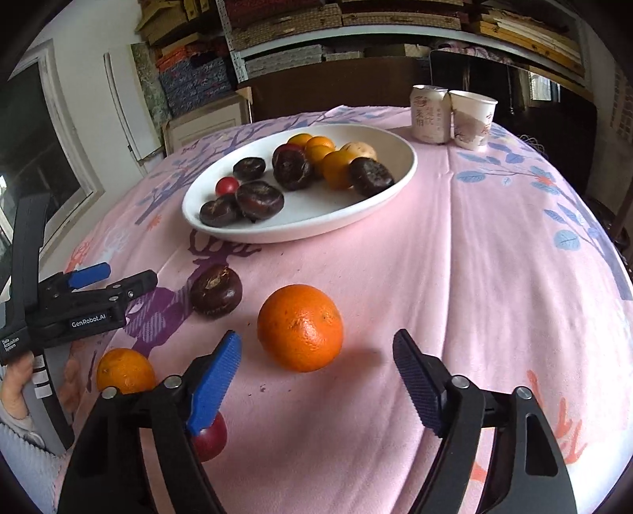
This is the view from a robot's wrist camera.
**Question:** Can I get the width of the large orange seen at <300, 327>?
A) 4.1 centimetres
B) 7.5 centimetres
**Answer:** A) 4.1 centimetres

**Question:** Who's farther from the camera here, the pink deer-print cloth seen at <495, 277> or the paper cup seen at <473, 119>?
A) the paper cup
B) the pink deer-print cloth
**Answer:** A) the paper cup

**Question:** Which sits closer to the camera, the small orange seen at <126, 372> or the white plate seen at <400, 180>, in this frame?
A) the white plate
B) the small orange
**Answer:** B) the small orange

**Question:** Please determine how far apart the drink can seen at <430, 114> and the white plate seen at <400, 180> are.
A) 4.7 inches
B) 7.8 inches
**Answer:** B) 7.8 inches

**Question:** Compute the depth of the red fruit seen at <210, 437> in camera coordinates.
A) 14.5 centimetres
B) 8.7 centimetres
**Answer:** B) 8.7 centimetres

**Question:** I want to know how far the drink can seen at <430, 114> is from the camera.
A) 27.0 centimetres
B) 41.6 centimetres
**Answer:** A) 27.0 centimetres

